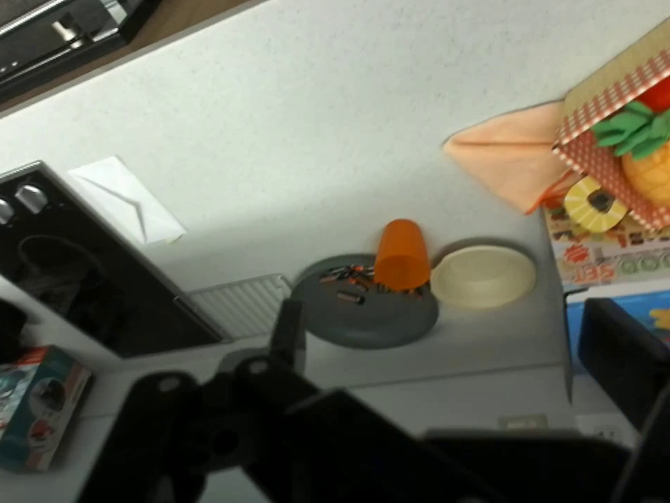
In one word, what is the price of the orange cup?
Unknown
please estimate depth for the spot at pixel <657, 121>
(in cm)
48.8cm.
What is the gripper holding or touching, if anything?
The gripper does not appear to be holding anything.
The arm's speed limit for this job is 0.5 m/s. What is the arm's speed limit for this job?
0.5 m/s
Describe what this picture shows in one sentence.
A robot gripper is above a pale countertop with a dark plate of small pieces, an orange cup, a cream bowl, a cloth, an envelope, a black cooktop and a container of toy fruit.
